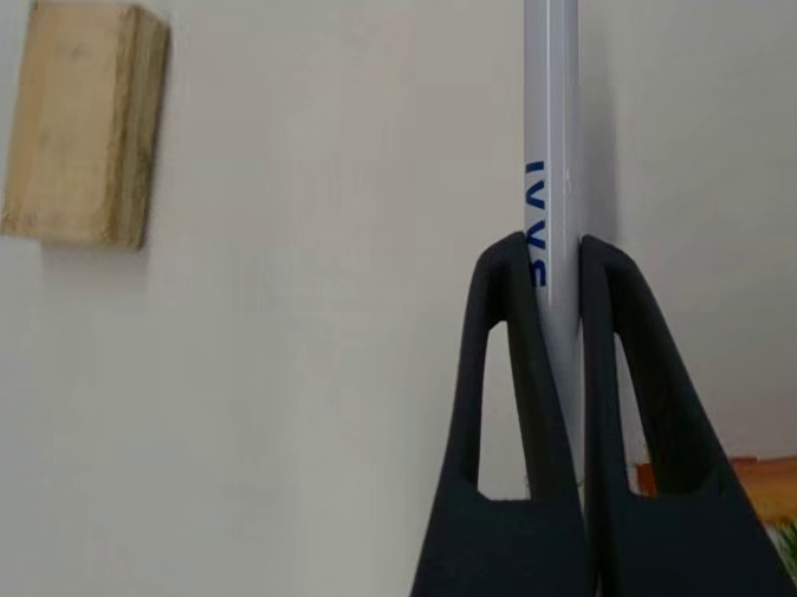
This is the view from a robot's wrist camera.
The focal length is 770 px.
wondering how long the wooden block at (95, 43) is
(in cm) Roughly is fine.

6 cm or so.

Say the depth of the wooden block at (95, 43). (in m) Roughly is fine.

The depth is 0.18 m.

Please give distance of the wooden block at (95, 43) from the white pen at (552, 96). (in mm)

They're about 125 mm apart.

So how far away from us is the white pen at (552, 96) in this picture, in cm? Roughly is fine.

Its depth is about 12 cm.

